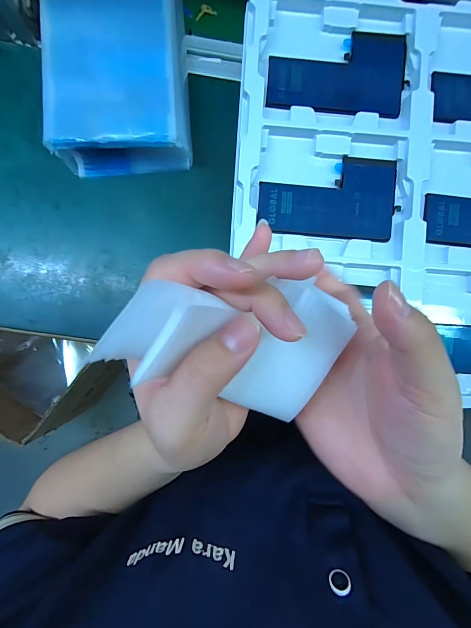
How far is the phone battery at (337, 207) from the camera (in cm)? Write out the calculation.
Edges: (259, 190), (394, 202)
Physical size ~ 10.9 cm
Apparent size = sqrt((394 - 259)**2 + (202 - 190)**2) = 136 px
Focal length ~ 300 px
Distance = focal length * physical size / apparent size = 300 * 10.9 / 136 = 24.0 cm
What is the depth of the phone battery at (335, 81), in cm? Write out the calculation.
Edges: (268, 67), (404, 78)
Physical size ~ 11.0 cm
Apparent size = sqrt((404 - 268)**2 + (78 - 67)**2) = 136 px
Distance = focal length * physical size / apparent size = 300 * 11.0 / 136 = 24.3 cm
